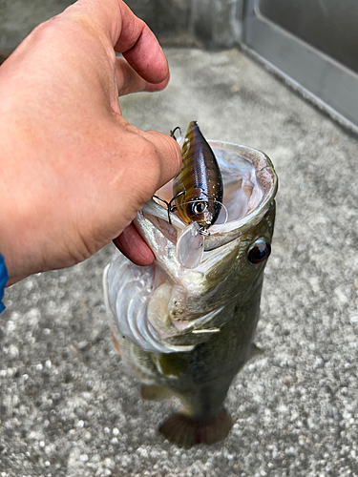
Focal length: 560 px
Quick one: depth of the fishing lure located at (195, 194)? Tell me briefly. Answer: Roughly 26.2 cm from the viewpoint.
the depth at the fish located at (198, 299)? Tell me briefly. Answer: Looks like 28.1 cm.
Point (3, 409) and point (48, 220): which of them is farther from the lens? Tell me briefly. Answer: That would be point (3, 409).
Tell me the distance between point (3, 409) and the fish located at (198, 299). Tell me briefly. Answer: I'd say 21.0 cm.
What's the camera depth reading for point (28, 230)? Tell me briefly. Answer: Around 22.4 cm.
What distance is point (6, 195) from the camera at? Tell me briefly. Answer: Approximately 21.8 cm.
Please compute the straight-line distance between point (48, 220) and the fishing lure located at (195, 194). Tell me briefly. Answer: Just about 7.2 cm.
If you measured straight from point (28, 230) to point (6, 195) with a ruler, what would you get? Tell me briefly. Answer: Around 1.6 cm, point to point.
